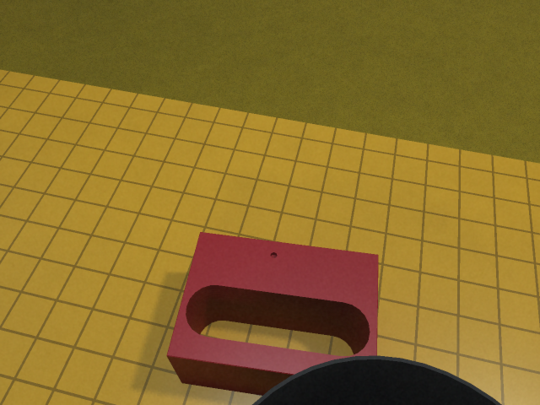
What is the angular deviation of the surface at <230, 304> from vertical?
0 deg
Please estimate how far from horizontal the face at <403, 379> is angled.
89 deg
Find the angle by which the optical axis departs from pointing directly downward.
35 deg
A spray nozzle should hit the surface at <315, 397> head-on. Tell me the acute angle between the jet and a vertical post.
85 deg
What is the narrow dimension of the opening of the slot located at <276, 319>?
41 mm
